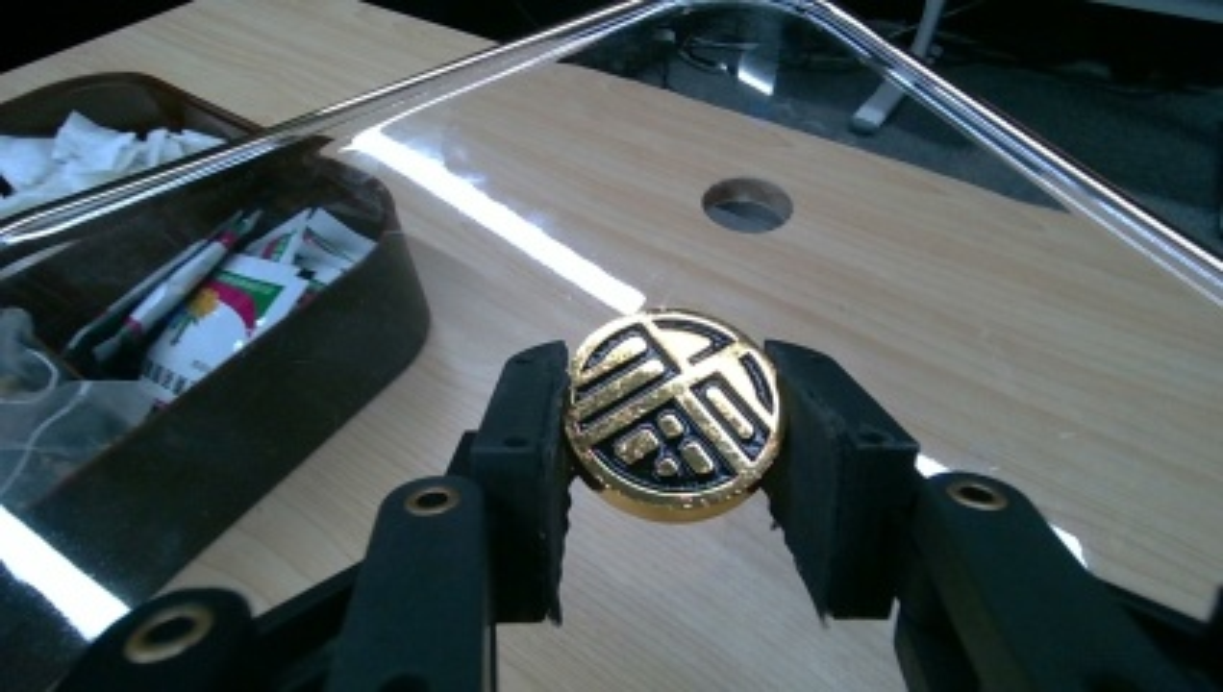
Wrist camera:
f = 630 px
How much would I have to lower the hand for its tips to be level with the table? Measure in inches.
About 5.0 in.

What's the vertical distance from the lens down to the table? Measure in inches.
About 8.6 in.

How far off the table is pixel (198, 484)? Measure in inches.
About 1.2 in.

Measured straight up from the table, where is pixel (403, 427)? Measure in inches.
About 0.0 in.

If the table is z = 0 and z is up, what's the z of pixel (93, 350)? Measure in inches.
About 1.9 in.

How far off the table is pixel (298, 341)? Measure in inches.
About 2.1 in.

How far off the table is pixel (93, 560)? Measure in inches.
About 1.3 in.

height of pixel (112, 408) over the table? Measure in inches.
About 2.2 in.

